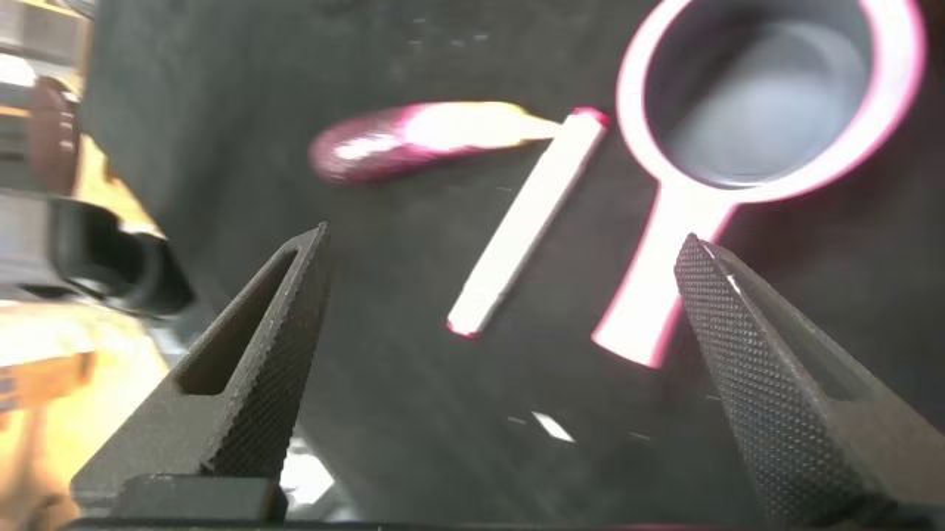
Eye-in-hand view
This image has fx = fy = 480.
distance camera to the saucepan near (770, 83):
8.3 in.
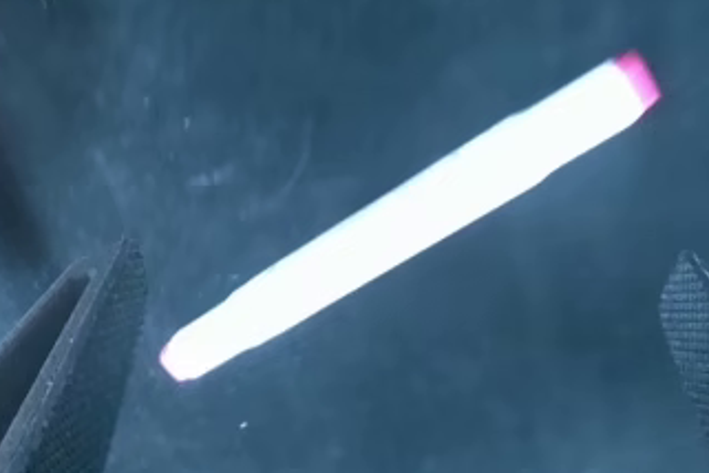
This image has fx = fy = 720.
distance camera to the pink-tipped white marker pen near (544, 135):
6.8 in.
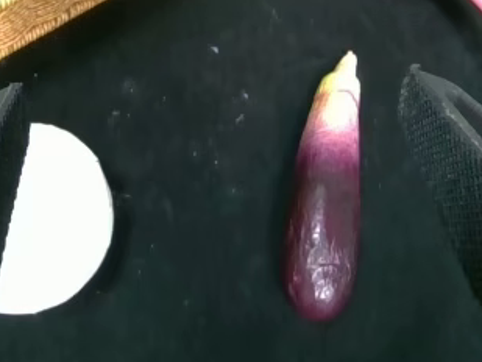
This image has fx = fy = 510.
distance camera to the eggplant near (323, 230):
10.9 in.
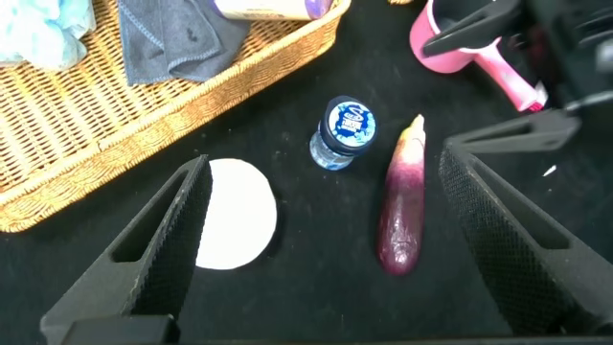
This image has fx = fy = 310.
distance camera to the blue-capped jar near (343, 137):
10.0 in.
